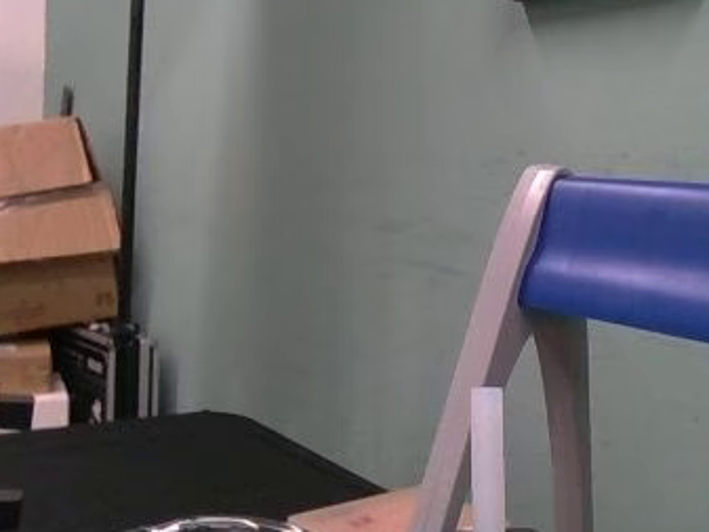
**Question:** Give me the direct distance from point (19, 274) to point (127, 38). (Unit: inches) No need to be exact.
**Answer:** 26 inches

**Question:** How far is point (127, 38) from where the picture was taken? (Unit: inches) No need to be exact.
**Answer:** 83 inches

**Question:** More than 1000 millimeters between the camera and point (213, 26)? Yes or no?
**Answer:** yes

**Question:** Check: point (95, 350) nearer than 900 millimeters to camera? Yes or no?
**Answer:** no

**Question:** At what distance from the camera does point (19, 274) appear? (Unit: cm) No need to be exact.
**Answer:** 185 centimeters

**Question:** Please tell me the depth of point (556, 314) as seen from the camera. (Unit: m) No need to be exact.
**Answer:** 0.42 meters

